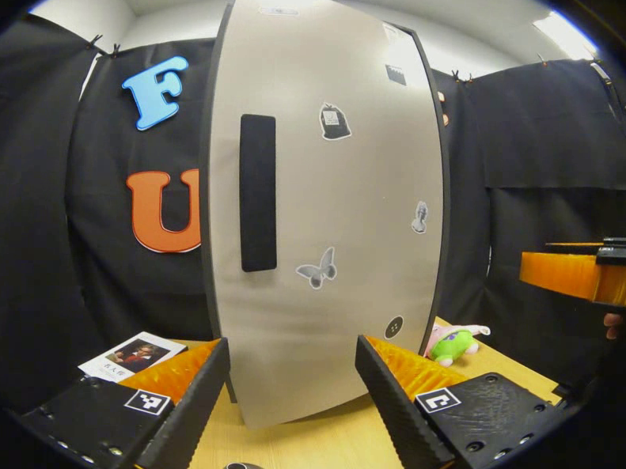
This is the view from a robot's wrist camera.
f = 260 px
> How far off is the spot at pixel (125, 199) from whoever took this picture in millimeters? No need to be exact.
641 mm
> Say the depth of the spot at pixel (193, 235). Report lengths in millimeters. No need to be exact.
716 mm
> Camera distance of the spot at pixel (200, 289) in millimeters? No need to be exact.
732 mm
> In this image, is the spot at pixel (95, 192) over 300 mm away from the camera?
Yep
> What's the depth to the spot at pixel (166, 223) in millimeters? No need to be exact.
690 mm
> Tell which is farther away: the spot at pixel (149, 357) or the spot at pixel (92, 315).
The spot at pixel (92, 315)
